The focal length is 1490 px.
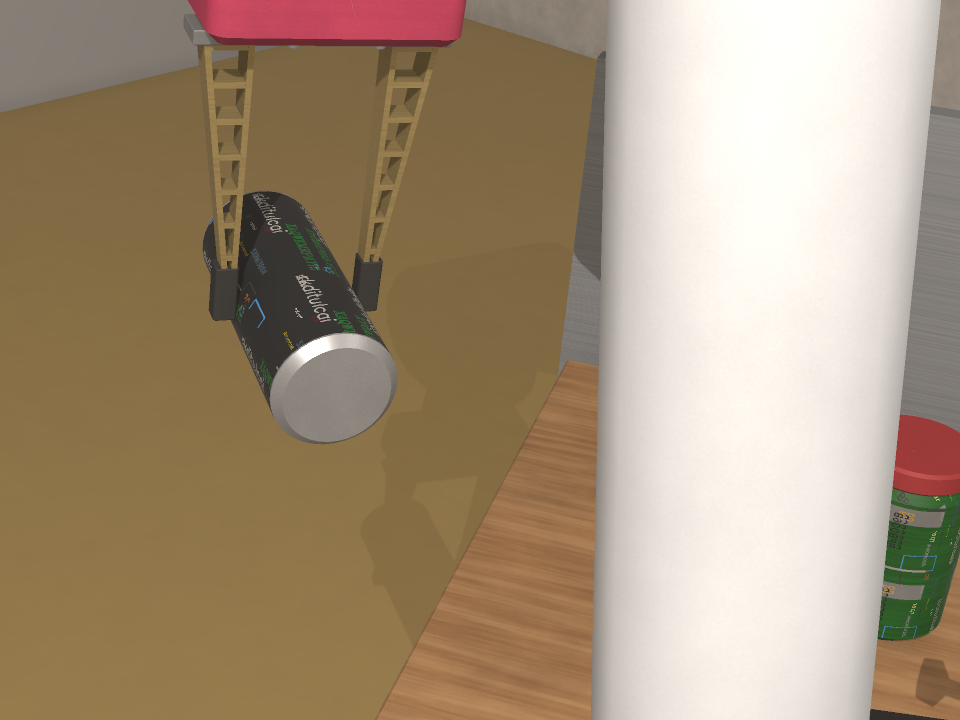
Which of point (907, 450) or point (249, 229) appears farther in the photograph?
point (907, 450)

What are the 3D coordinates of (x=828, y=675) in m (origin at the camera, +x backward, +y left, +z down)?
(-0.401, -0.094, 0.085)

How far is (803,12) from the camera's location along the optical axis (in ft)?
1.098

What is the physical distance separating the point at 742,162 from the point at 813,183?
0.057 feet

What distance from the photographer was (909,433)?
926 millimetres

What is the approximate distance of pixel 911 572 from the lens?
35.92 inches

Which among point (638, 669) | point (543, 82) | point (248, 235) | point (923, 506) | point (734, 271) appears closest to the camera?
point (734, 271)

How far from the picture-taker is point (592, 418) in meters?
1.158

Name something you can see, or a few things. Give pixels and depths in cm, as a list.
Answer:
- can [304, 325]: 59.1 cm

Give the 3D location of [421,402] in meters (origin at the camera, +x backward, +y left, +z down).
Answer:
(-2.488, 0.097, 0.071)

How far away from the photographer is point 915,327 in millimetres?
1166

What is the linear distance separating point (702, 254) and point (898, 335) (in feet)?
0.198

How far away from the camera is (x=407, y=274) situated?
114.91 inches

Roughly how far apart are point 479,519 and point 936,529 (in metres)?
1.340

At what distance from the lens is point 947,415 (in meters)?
1.191

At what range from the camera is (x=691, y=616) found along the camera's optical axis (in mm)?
394

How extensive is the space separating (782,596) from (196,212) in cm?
281.4

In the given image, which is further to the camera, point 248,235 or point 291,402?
point 248,235
